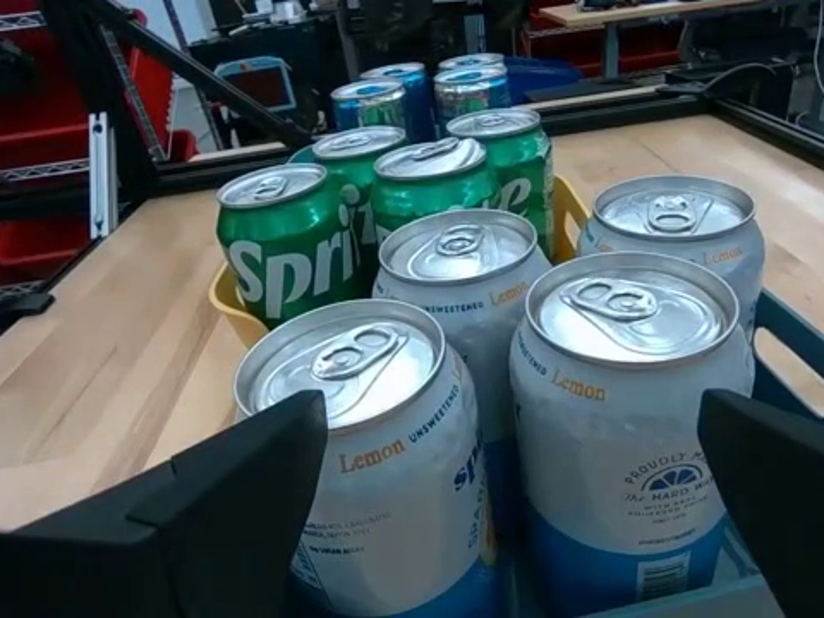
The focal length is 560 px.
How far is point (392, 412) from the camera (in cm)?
12.8
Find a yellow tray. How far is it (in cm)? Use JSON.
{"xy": [569, 206], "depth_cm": 32.8}
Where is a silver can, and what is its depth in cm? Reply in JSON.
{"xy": [672, 215], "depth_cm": 18.9}
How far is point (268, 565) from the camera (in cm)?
8.3
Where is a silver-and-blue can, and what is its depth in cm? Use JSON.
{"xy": [409, 71], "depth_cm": 41.1}
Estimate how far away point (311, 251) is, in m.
0.26
